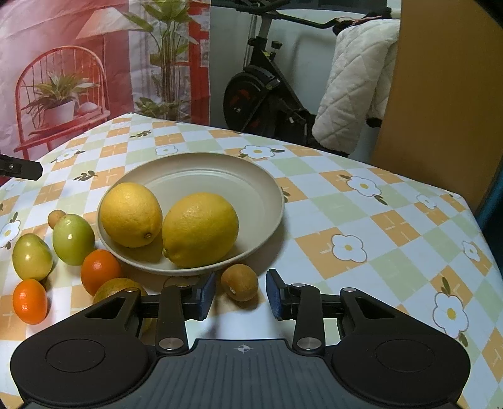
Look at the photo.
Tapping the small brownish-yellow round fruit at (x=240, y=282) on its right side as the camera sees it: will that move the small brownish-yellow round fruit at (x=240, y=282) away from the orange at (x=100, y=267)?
No.
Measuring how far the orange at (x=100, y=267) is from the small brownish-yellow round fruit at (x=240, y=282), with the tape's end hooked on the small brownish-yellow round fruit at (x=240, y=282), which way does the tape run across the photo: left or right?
Left.
